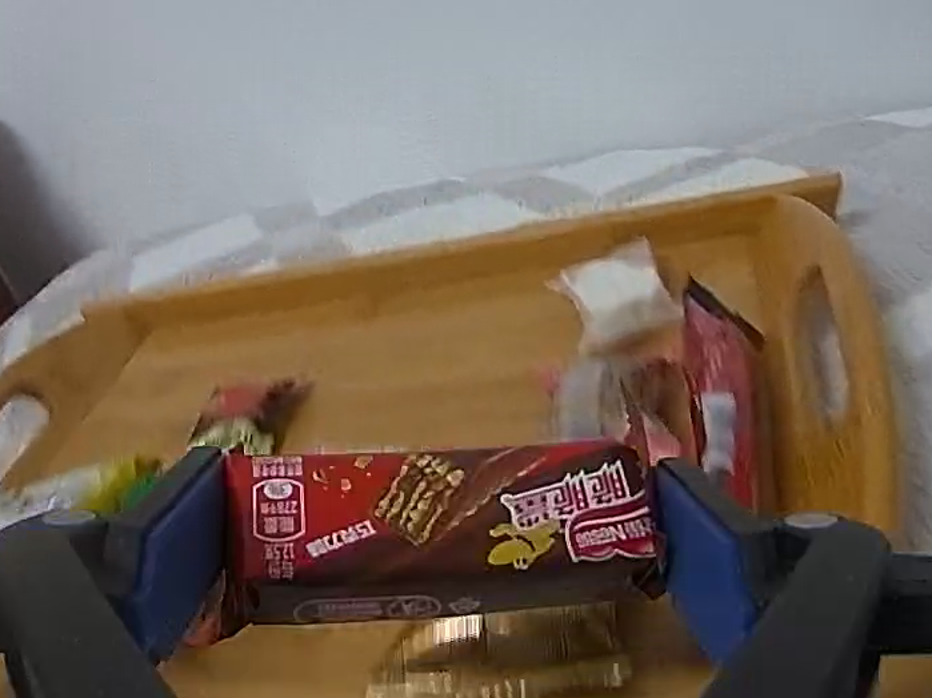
**What would the red wafer bar at (442,529) measure tip to tip?**
Around 6.0 cm

